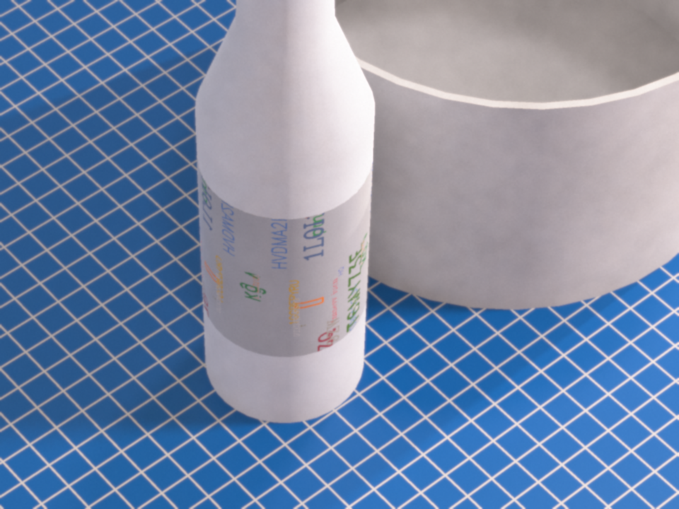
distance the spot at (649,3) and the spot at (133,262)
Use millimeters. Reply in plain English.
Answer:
Somewhere around 256 mm.
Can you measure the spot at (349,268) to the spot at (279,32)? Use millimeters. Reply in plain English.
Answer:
Around 113 mm, point to point.
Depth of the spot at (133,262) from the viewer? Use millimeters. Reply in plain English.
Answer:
About 904 mm from the camera.
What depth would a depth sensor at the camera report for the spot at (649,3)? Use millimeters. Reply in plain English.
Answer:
Its depth is about 989 mm.
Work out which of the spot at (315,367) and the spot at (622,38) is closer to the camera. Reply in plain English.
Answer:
The spot at (315,367), it seems.
